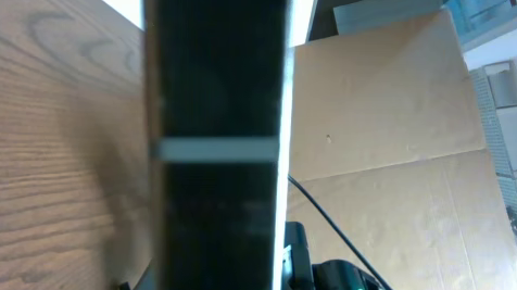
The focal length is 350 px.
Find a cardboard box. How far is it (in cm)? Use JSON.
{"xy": [389, 161], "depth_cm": 100.9}
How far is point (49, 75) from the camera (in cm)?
38.9
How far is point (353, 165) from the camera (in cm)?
102.9
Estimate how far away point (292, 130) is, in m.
1.07
